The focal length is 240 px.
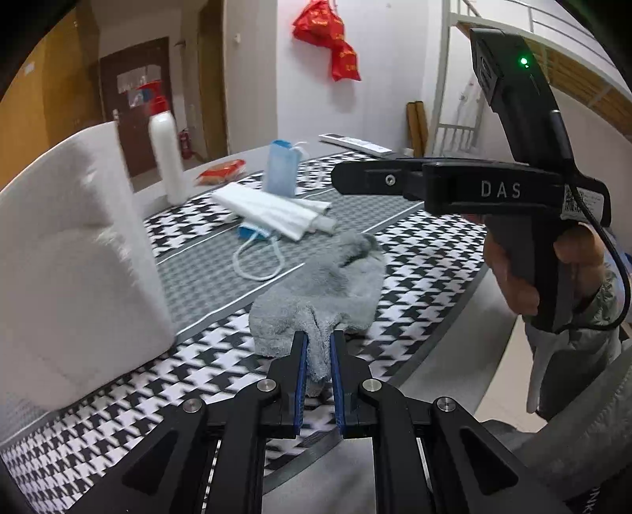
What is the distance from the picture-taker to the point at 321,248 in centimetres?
24.7

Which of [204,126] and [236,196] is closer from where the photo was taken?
[236,196]

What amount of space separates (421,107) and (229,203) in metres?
2.404

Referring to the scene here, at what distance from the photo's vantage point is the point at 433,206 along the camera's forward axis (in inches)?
3.01

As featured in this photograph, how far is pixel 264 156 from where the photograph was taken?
0.461m

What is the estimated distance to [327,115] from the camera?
1.355m

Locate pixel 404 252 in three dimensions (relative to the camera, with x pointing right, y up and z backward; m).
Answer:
(0.092, 0.025, -0.246)

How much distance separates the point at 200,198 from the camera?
1.090 feet

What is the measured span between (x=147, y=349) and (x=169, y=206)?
0.264m

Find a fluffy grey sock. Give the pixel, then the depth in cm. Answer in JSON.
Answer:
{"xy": [324, 292], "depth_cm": 17.3}

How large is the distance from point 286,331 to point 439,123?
1.519m

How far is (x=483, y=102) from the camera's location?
1.334m

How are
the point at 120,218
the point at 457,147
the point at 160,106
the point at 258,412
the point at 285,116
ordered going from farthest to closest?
the point at 457,147 → the point at 285,116 → the point at 160,106 → the point at 120,218 → the point at 258,412

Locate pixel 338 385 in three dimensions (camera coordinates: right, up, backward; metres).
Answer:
(0.008, -0.040, -0.081)

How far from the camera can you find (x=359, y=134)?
1.622 meters

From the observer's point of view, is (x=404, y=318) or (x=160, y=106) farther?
(x=160, y=106)

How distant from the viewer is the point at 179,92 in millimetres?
2293

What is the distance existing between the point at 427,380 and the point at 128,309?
0.204m
